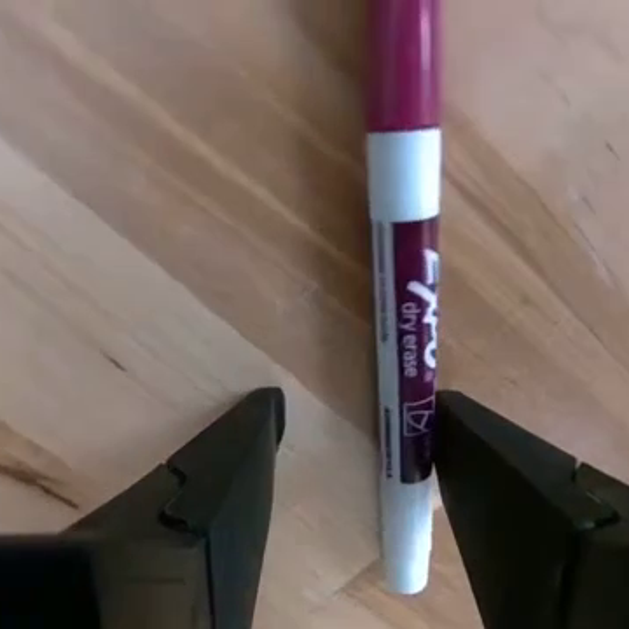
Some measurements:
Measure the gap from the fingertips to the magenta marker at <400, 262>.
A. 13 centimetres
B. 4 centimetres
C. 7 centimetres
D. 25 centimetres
B. 4 centimetres
